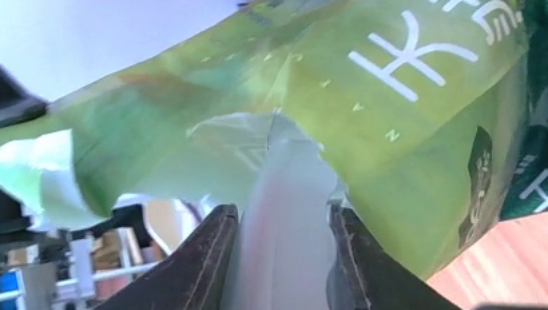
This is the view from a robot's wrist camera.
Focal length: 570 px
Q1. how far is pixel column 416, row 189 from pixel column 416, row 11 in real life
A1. 61 mm

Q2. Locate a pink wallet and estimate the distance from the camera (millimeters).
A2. I can't find the pink wallet in this picture.

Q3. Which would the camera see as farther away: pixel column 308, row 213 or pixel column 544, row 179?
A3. pixel column 544, row 179

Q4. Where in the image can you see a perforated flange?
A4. No perforated flange in view, so I can't say.

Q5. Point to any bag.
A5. column 415, row 70

